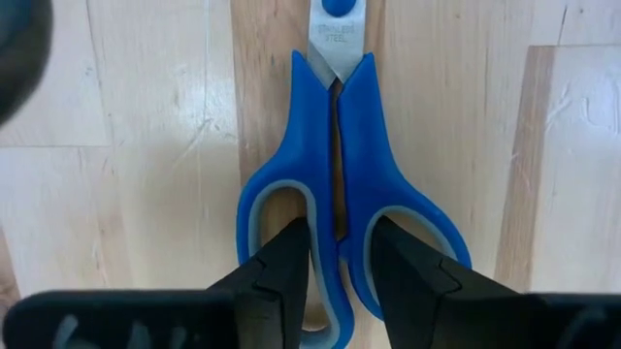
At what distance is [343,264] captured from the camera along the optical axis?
10.4 centimetres

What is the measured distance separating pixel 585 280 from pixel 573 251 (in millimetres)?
11

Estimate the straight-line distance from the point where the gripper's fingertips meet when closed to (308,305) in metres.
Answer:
0.028

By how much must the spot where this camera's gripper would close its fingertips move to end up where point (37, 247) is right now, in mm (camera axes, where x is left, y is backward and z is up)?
(108, 0, -6)

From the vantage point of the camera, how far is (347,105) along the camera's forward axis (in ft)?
0.289

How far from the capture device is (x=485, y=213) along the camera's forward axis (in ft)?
0.316

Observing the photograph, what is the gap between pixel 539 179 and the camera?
3.68 inches

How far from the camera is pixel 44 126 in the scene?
98 mm

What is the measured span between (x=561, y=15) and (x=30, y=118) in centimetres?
15.6

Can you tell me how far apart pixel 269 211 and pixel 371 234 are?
0.033m

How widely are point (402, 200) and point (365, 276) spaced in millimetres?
27

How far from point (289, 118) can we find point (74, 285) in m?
0.101

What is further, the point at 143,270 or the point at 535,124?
the point at 143,270

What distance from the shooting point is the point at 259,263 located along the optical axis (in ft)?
0.233

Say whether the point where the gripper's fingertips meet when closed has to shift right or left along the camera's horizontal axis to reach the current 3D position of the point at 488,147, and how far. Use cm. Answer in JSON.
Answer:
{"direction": "right", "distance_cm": 4.2}

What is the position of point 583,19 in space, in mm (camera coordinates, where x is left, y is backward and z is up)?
(-71, -82, 41)

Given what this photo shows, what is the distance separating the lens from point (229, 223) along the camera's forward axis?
4.06 inches

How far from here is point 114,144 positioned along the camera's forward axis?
0.322 feet

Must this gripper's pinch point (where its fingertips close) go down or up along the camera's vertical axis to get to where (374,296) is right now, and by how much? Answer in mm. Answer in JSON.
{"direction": "down", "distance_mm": 19}

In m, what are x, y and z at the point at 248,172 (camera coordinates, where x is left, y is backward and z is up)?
(0.020, -0.098, 0.002)

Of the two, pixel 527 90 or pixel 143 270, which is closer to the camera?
pixel 527 90

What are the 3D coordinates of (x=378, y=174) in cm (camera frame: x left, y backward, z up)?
(-1.9, -9.2, 0.1)

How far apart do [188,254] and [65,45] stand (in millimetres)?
74

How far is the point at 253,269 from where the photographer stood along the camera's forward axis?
68mm
